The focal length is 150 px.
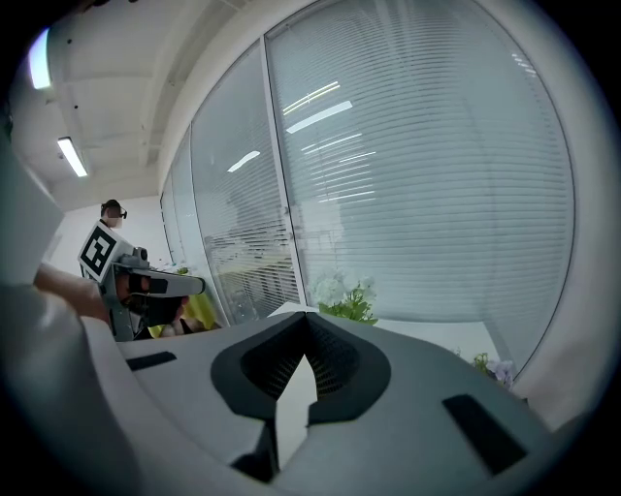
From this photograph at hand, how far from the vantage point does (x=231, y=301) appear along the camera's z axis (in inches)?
45.75

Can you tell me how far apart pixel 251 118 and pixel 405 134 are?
27.90 inches

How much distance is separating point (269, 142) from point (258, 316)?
1056 mm

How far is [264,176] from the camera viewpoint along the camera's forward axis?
2.049ft

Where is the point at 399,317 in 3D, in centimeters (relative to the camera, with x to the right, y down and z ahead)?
(32.1, 26.0, 44.2)

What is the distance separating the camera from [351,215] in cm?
47.1

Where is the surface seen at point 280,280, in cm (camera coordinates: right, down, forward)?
(-14.2, 18.2, 72.0)

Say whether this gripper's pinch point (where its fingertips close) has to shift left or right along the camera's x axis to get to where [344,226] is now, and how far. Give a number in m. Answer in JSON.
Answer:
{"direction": "right", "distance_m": 0.130}

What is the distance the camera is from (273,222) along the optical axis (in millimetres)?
657

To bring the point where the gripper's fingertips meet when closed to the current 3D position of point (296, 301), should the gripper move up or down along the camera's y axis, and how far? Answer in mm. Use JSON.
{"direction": "down", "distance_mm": 232}

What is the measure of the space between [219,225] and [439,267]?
119.5 centimetres

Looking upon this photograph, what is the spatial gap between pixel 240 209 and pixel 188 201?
99.4 cm

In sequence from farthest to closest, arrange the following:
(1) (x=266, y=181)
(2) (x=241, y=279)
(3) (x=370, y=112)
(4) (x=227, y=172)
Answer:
(2) (x=241, y=279) > (4) (x=227, y=172) > (1) (x=266, y=181) > (3) (x=370, y=112)

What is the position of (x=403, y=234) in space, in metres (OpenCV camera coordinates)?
(0.282, -0.028, 0.395)

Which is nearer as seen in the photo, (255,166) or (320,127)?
(320,127)

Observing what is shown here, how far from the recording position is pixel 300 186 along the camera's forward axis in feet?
1.794

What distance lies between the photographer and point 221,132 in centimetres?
73.5

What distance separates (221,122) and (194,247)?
125.9 cm

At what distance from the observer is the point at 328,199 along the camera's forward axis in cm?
50.1

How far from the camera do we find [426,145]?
29.8 centimetres

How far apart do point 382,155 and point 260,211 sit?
566 millimetres

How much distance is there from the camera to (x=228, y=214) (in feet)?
2.780

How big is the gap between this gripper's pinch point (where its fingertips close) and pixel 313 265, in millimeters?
494

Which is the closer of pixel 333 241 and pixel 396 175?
pixel 396 175

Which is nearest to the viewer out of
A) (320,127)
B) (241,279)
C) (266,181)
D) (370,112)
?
(370,112)

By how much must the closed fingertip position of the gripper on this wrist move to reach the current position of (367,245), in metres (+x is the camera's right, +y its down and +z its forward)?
(0.199, -0.049, 0.358)

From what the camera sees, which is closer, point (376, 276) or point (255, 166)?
point (376, 276)
